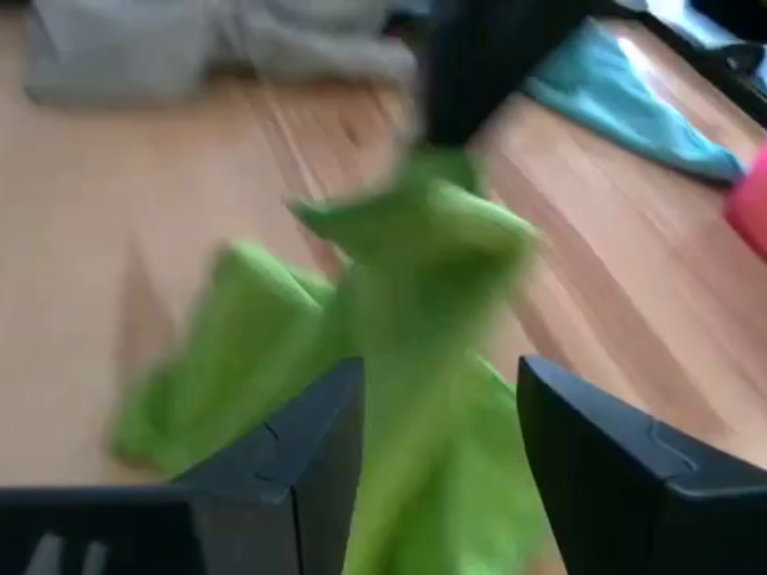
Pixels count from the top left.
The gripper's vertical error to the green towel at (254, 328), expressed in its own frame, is 36 mm down.
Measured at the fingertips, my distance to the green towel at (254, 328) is 130 mm.
